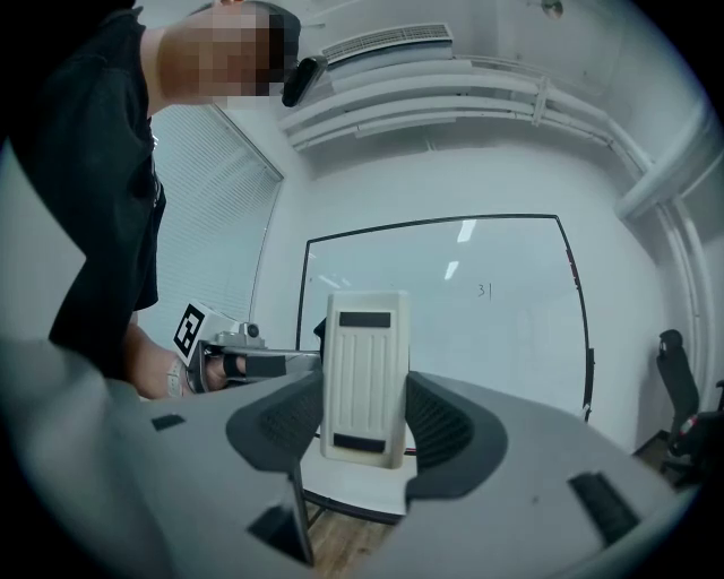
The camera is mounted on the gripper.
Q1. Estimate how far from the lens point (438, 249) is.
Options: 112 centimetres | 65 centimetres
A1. 65 centimetres

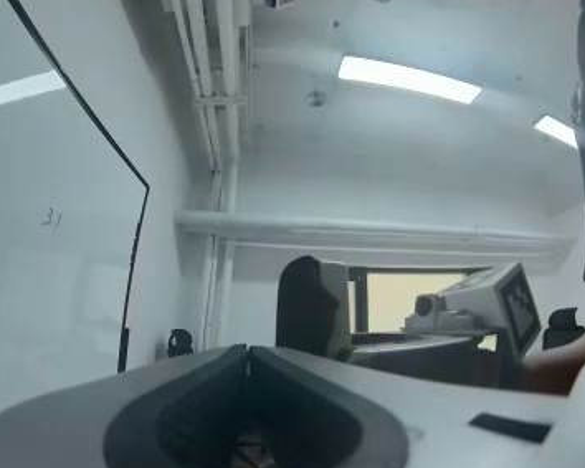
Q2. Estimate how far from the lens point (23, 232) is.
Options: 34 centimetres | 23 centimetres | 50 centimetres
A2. 34 centimetres

